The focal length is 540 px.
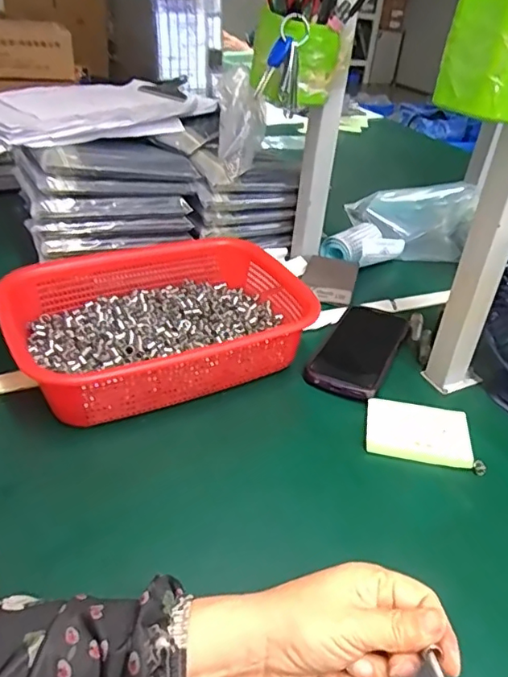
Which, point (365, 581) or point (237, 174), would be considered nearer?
point (365, 581)

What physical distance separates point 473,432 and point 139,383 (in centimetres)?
31.7

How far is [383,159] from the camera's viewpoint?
62.42 inches

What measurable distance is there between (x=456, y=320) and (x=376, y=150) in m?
1.220

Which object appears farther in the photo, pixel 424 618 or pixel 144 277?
pixel 144 277

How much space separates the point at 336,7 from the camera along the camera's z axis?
0.567 m

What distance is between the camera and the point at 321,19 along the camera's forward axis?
56.6 centimetres

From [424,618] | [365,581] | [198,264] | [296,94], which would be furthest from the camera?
[198,264]

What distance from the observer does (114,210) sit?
66.8cm

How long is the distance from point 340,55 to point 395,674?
1.963 feet

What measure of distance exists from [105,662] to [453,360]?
420mm

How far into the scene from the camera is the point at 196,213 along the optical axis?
2.351 feet

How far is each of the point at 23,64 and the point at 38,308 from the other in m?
1.014

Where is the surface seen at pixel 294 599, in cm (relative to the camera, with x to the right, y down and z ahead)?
(2.2, 13.8, 28.3)

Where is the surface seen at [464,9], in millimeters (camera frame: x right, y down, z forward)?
(147, -231, 366)

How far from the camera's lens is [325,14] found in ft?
1.856

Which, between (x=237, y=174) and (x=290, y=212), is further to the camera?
(x=290, y=212)

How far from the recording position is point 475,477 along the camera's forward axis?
46.5 centimetres

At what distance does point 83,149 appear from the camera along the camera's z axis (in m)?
0.646

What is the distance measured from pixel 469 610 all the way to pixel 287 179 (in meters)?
0.573

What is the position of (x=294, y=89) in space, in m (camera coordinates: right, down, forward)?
(0.045, -0.271, 0.580)

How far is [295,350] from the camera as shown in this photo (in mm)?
571

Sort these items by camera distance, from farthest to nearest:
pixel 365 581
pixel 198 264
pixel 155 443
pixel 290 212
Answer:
pixel 290 212
pixel 198 264
pixel 155 443
pixel 365 581
